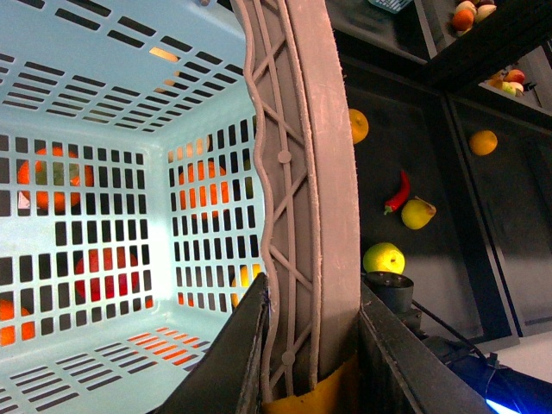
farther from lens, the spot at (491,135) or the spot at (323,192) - The spot at (491,135).
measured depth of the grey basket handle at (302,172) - 0.08 meters.
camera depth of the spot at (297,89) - 0.08 meters.
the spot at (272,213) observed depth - 0.09 meters.
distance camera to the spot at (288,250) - 0.08 meters.
